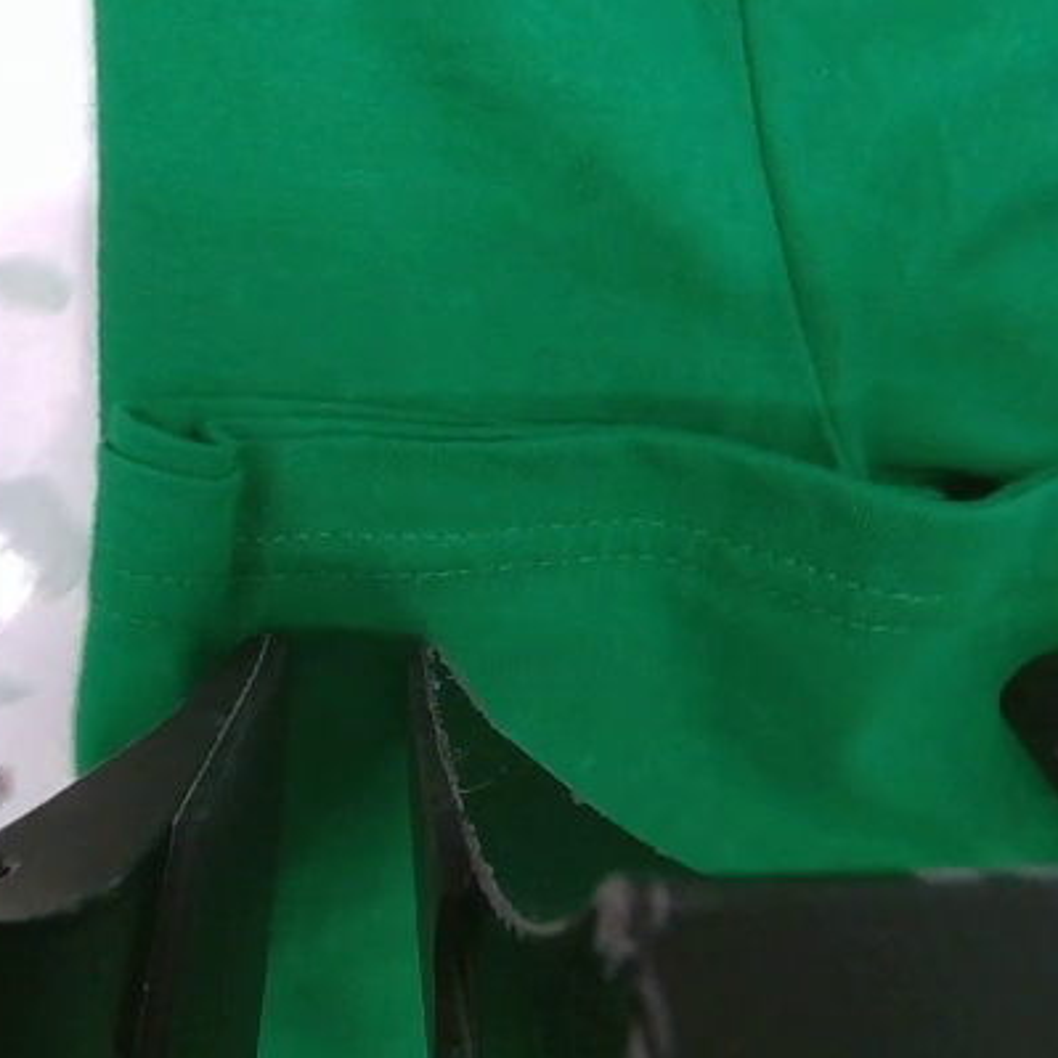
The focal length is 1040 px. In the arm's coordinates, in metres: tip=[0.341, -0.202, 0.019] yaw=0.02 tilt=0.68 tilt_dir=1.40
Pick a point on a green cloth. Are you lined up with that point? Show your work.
Green cloth: pixel (664, 271)
Where the gripper would land if lowered vertically: (342, 658)
Error right in the image ≈ 0.045 m
Error up in the image ≈ 0.055 m
Image right, in the arm's axes = (cos(yaw), sin(yaw)) = (cos(0.02), sin(0.02)) = (1.000, 0.020)
Image up, in the arm's axes = (-sin(yaw), cos(yaw)) = (-0.020, 1.000)
Move = error right * image right + error up * image up = 0.045 * (1.000, 0.020) + 0.055 * (-0.020, 1.000) = (0.044, 0.056) m
New position = tip + move = (0.341, -0.202) + (0.044, 0.056) = (0.385, -0.146) m
Distance to move = sqrt(0.044^2 + 0.056^2) = 0.071 m
Lined up (within 0.02 m)? 0.071 >= 0.02, so no
